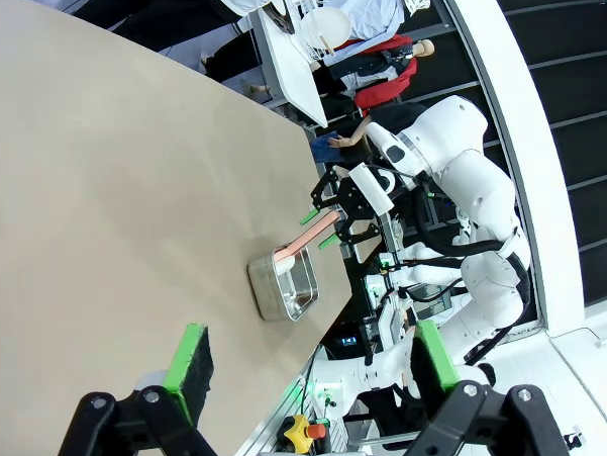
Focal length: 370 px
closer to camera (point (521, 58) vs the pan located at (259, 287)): pan located at (259, 287)
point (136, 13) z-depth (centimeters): 93.5
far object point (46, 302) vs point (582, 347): point (582, 347)
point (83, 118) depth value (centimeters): 34.4
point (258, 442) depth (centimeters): 71.5
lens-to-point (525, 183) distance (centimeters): 358.9
